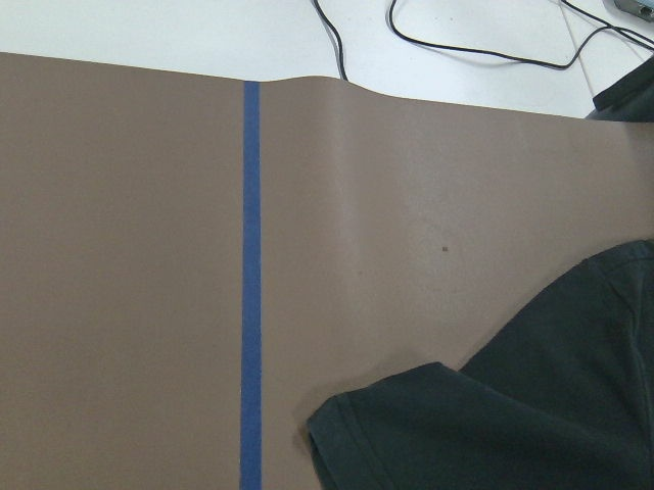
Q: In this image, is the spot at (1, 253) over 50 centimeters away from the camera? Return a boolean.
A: false
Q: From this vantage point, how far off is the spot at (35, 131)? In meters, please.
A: approx. 0.27 meters
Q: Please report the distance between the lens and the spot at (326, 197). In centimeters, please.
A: approx. 29 centimeters
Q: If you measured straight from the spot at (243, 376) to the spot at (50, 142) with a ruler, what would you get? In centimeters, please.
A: approx. 17 centimeters
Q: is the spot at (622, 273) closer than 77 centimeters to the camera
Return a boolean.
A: true
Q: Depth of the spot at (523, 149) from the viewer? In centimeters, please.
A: approx. 35 centimeters
